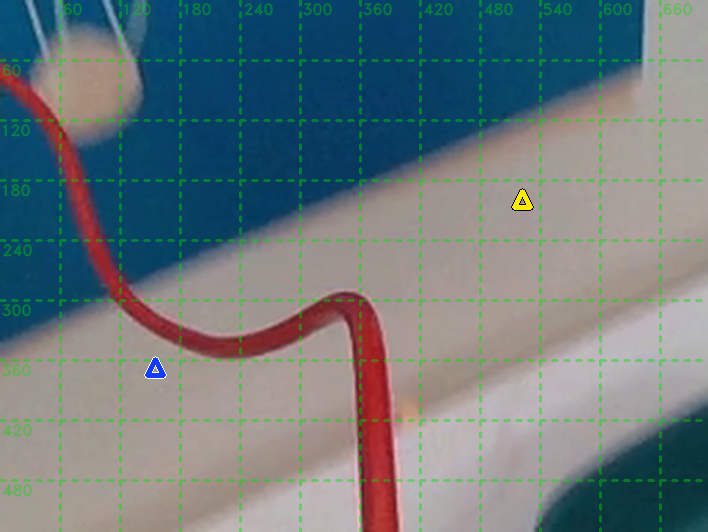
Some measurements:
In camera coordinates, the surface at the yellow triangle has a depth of 48.8 centimeters.
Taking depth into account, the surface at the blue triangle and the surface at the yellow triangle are 17.7 centimeters apart.
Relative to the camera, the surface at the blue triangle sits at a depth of 44.5 centimeters.
